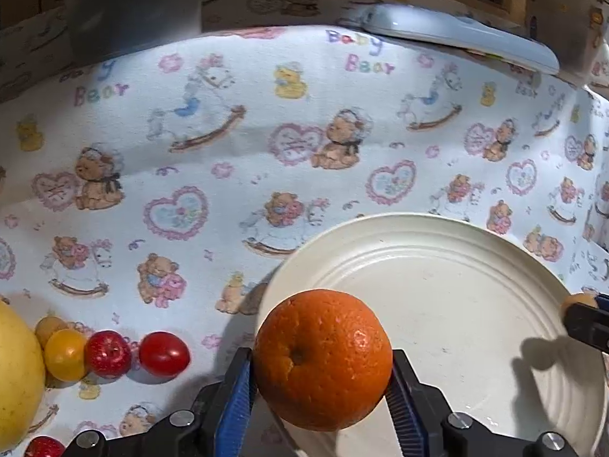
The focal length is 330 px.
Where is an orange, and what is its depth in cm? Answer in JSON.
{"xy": [323, 359], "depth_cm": 9.2}
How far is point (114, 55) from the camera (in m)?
0.11
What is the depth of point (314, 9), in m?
0.19
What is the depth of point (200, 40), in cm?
11.6
